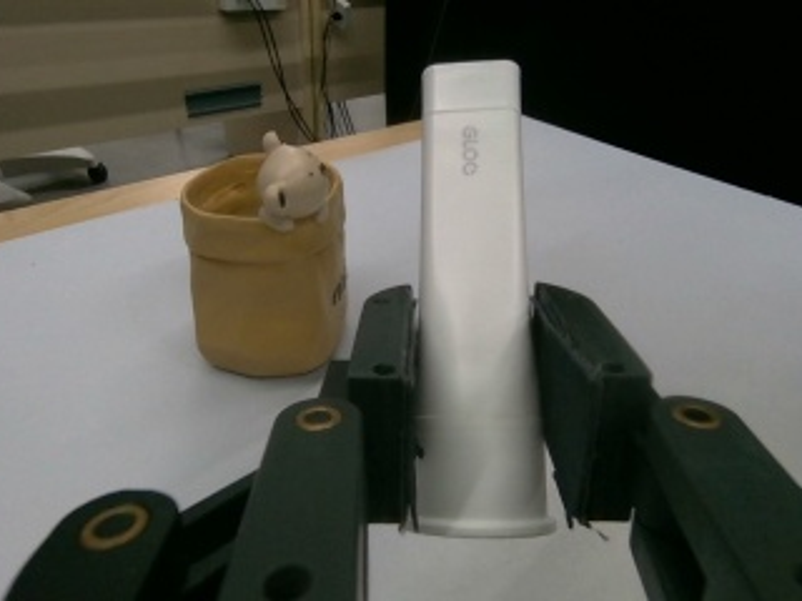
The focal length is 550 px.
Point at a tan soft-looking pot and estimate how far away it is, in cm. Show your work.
Position in the image: (266, 271)
Endpoints: (191, 265), (344, 265)
Apparent size = 344 − 191 = 153 px
Physical size ≈ 6.4 cm
Depth = focal length × physical size / apparent size = 550 × 6.4 / 153 = 23.0 cm
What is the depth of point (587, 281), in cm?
33.4
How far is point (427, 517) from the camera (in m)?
0.08
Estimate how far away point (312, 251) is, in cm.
22.2
